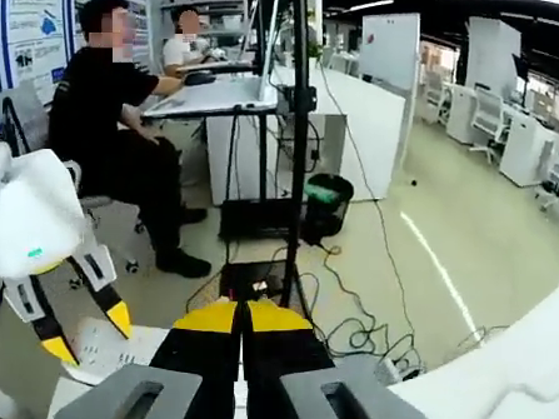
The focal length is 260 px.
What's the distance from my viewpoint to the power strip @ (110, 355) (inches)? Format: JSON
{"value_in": 7.2}
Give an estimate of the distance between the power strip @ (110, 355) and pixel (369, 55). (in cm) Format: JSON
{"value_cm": 257.0}
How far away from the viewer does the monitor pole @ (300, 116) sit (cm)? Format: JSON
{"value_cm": 60.7}
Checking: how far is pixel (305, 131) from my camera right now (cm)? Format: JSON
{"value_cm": 64.4}
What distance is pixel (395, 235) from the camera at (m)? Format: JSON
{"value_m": 1.501}
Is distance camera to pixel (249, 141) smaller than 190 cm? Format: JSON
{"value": true}
